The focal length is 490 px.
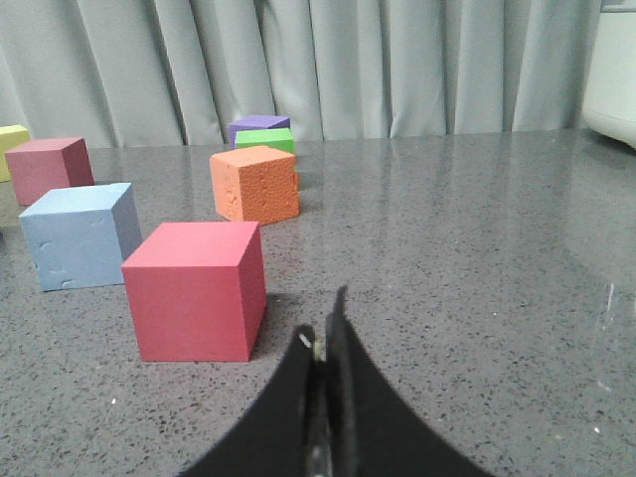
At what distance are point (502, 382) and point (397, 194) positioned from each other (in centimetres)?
29.4

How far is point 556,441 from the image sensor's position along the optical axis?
210 mm

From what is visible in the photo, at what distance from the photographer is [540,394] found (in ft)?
0.775

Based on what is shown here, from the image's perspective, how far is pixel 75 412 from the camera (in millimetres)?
241

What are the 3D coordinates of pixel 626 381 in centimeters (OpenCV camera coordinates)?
(15.2, 7.5, 24.1)

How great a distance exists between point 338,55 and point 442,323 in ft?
1.743

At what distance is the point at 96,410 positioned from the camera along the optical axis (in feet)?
0.792

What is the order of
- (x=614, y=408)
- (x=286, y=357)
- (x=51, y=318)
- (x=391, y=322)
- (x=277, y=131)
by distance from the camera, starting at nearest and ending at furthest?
(x=286, y=357) → (x=614, y=408) → (x=391, y=322) → (x=51, y=318) → (x=277, y=131)

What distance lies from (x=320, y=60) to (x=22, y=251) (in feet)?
1.574

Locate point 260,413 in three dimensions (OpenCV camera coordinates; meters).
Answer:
(-0.008, 0.029, 0.077)

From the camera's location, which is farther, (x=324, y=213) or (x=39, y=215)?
(x=324, y=213)

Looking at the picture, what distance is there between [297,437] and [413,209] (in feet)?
1.374

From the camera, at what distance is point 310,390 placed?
0.086 m

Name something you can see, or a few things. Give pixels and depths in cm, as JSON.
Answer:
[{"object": "red cube", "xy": [196, 289], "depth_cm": 25.4}, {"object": "blue block", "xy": [81, 234], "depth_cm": 34.7}]

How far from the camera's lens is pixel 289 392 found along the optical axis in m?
0.083

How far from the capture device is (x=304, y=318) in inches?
12.06

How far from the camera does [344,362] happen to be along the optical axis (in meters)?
0.093

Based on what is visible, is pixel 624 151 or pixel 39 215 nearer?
pixel 39 215
